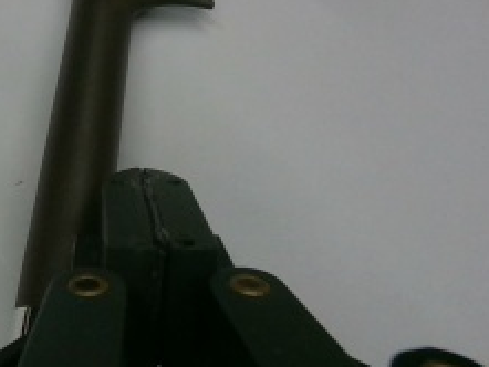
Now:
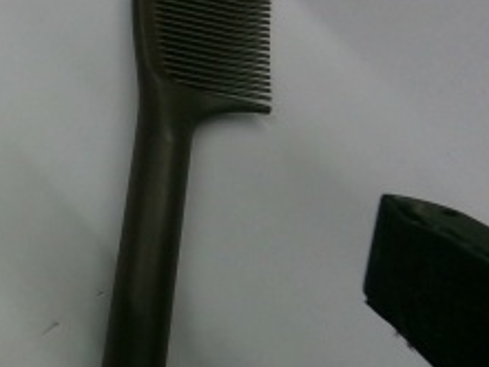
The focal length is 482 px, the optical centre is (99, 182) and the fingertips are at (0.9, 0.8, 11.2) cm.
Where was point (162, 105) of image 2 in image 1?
out of view
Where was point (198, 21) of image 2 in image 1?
out of view
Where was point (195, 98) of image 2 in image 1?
out of view
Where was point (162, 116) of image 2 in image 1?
out of view
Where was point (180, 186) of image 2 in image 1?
[117, 54]
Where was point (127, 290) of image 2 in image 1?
[63, 146]
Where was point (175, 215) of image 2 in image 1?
[111, 80]
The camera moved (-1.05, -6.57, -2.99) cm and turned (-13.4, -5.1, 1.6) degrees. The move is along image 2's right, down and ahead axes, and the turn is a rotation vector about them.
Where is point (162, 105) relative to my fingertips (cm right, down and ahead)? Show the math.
Match in image 1: out of view, so can't triangulate
Depth by eye ≈ 15.4 cm
Right of the camera = (x − centre x) × depth ÷ focal length = (162 − 99) × 15.4 ÷ 482 = 2.0 cm
Down from the camera = (y − centre y) × depth ÷ focal length = (105 − 182) × 15.4 ÷ 482 = -2.5 cm
Offset = (right, down, depth) − fingertips = (2.0, -2.5, 15.4) − (0.9, 0.8, 11.2) = (1.1, -3.3, 4.2) cm
Would closing now pinch that exact spot? no
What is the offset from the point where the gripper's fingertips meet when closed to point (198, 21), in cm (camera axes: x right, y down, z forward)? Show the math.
Match in image 1: out of view, so can't triangulate
Depth by eye ≈ 16.3 cm
Right of the camera = (x − centre x) × depth ÷ focal length = (198 − 99) × 16.3 ÷ 482 = 3.3 cm
Down from the camera = (y − centre y) × depth ÷ focal length = (21 − 182) × 16.3 ÷ 482 = -5.4 cm
Offset = (right, down, depth) − fingertips = (3.3, -5.4, 16.3) − (0.9, 0.8, 11.2) = (2.4, -6.2, 5.1) cm
Would closing now pinch that exact spot? no
